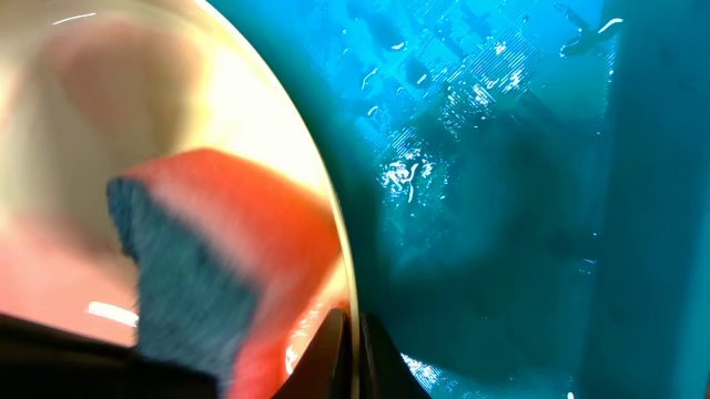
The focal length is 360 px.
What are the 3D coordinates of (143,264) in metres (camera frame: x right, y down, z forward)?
(-0.064, 0.020, 0.110)

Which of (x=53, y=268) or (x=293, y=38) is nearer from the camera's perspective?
(x=293, y=38)

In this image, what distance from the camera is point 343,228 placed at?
94mm

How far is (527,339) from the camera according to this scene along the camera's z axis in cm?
8.5

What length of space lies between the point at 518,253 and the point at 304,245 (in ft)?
0.171

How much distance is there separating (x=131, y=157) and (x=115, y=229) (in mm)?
26

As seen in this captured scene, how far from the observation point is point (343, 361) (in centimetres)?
7.2

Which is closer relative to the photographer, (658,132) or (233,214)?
(658,132)

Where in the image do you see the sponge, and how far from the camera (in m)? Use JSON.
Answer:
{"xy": [222, 255], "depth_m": 0.101}

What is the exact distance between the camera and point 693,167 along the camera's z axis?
6.4cm

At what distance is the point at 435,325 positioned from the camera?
0.091 metres

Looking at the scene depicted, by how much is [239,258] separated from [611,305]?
9.0cm

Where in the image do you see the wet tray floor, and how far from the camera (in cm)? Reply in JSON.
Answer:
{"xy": [500, 166], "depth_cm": 8.1}

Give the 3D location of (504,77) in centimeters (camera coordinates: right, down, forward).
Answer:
(3.3, -2.6, 7.8)

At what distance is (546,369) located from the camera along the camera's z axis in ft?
0.277

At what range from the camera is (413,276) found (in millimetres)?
91

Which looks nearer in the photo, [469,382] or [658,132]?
[658,132]

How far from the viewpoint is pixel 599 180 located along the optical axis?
7.5cm
